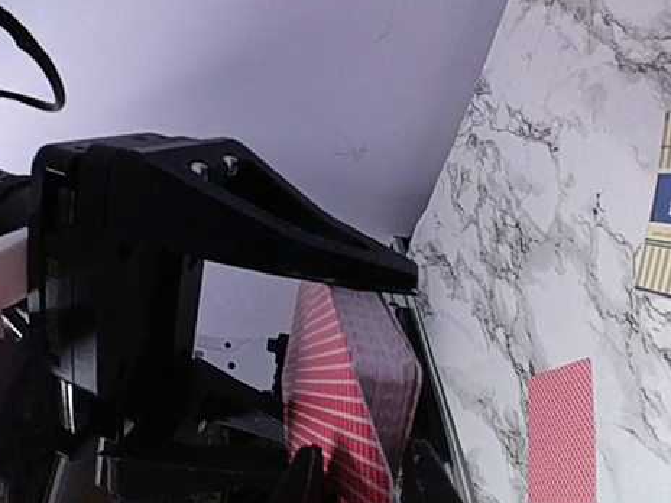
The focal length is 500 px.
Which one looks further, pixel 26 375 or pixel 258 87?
pixel 258 87

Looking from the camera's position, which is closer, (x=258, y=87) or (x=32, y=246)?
(x=32, y=246)

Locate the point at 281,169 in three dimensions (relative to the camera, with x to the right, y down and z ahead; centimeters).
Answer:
(-6.5, -9.7, 58.5)

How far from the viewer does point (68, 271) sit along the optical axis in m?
0.116

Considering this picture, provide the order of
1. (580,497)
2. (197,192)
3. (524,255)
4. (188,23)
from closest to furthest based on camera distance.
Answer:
(197,192) < (580,497) < (524,255) < (188,23)

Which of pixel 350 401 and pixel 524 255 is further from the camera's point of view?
pixel 524 255

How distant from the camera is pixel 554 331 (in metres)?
0.295

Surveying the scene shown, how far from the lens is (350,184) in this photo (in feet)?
1.964

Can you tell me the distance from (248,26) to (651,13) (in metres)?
0.389

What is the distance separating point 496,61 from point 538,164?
5.87 inches

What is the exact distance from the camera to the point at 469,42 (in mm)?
495

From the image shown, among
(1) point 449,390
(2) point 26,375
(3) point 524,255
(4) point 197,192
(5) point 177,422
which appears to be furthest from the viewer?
(1) point 449,390

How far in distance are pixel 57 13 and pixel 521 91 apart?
49.4 centimetres

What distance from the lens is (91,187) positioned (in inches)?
4.29

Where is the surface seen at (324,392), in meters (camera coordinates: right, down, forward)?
(-0.003, 0.032, 0.111)

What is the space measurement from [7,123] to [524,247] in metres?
0.606

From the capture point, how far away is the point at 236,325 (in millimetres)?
724

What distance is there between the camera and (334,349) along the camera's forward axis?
4.17 inches

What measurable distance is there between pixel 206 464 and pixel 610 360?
0.214 meters

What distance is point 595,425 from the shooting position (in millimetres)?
239

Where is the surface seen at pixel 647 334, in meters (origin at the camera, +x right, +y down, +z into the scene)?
(0.157, 0.045, 0.217)

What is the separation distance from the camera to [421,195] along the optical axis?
1.996ft

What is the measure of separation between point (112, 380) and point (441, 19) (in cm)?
48.3
